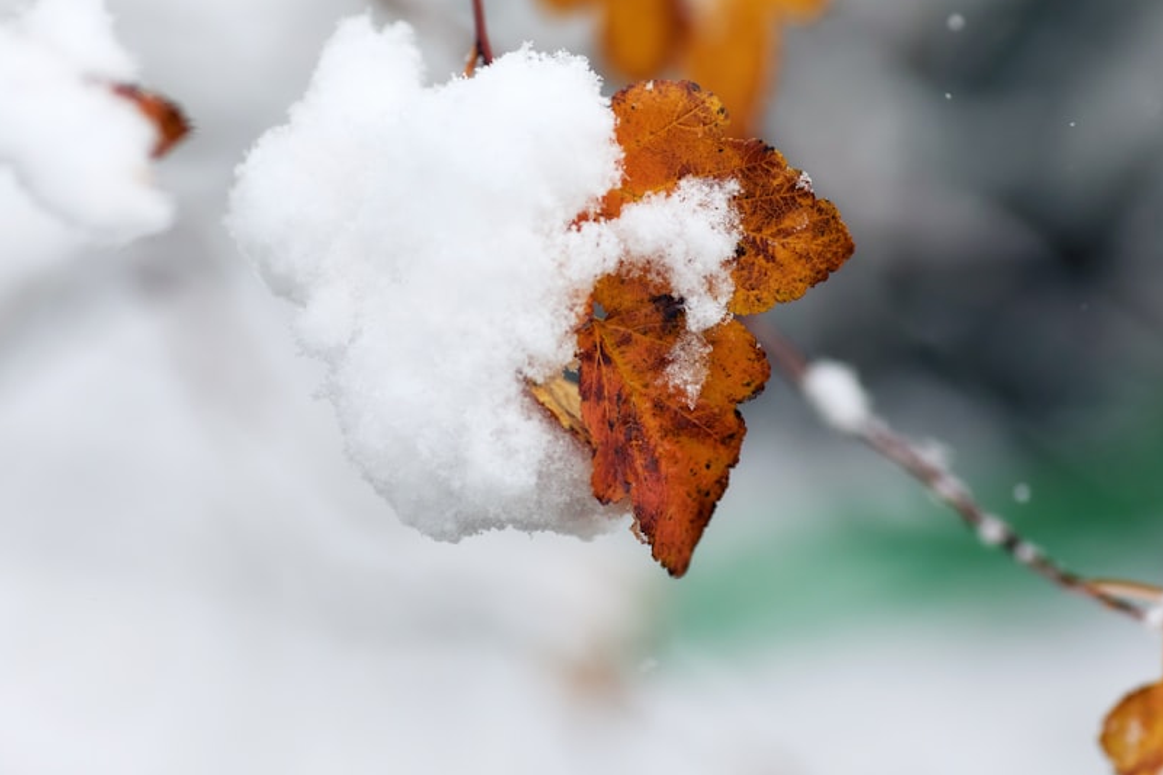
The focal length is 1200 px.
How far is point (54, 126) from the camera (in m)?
0.14
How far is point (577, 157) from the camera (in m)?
0.12
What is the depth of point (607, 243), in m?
0.12
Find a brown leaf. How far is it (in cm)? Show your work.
Location: (654, 341)
Endpoints: (654, 555), (715, 97)
Apparent size = √((715 − 654)² + (555 − 97)²) = 462 px
Real size ≈ 4.6 cm
Depth = focal length × real size / apparent size = 1200 × 4.6 / 462 = 11.9 cm
